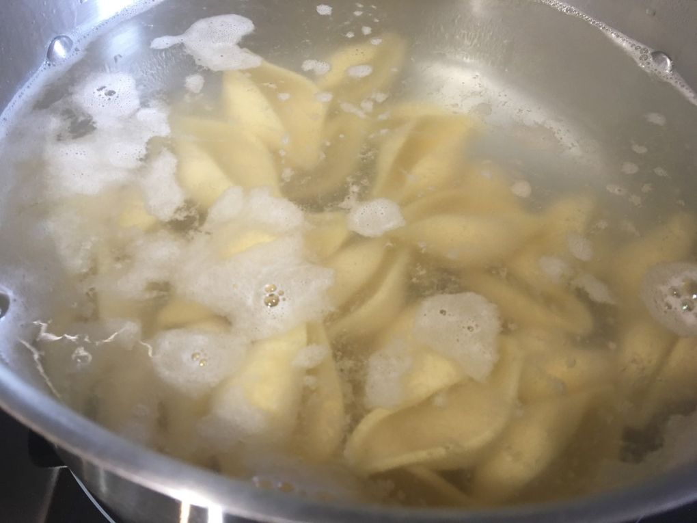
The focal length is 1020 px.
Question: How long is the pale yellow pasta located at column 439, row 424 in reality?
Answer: Approximately 5.0 cm.

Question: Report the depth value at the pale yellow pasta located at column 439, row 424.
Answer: Approximately 28.2 cm.

